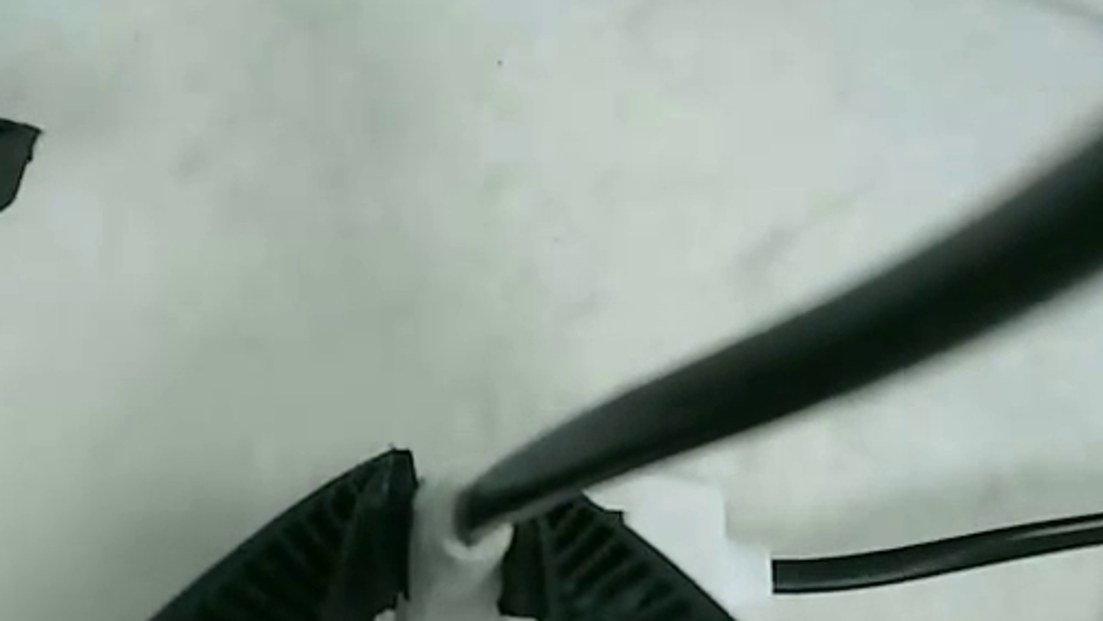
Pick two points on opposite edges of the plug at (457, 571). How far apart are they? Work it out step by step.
Actual size ≈ 1.2 cm
Edge pixels: (407, 569), (499, 574)
Size in pixels = sqrt((499 - 407)^2 + (574 - 569)^2) = 92 px
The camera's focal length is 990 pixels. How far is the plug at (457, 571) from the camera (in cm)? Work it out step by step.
Depth = focal length * actual size / size in pixels = 990 * 1.2 / 92 = 12.9 cm
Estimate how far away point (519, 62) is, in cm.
19.6
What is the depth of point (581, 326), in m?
0.178
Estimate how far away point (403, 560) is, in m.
0.126
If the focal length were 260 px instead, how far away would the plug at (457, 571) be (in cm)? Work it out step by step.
Depth = focal length * actual size / size in pixels = 260 * 1.2 / 92 = 3.4 cm
